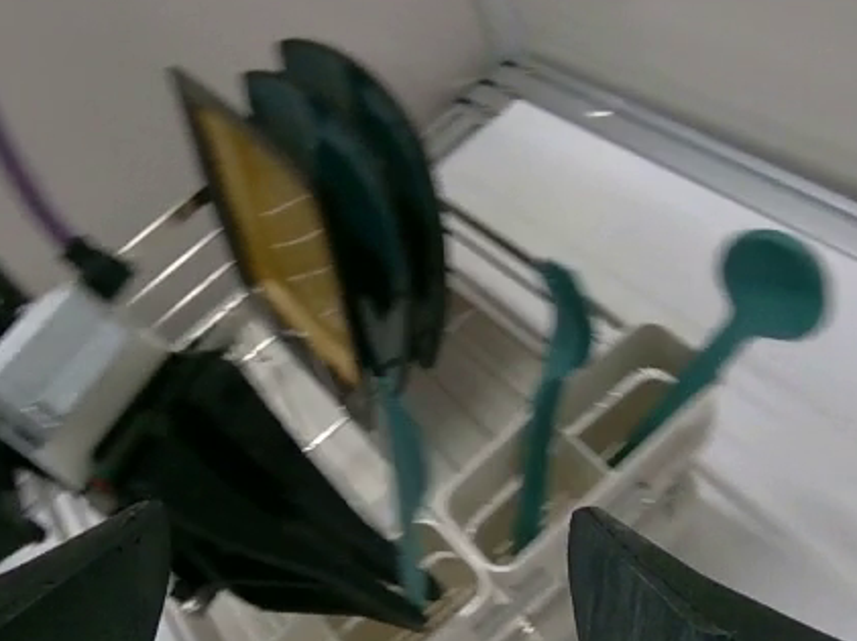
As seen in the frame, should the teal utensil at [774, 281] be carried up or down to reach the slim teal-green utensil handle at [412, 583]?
Down
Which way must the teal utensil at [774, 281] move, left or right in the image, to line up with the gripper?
Left
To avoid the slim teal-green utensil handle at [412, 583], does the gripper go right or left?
Left
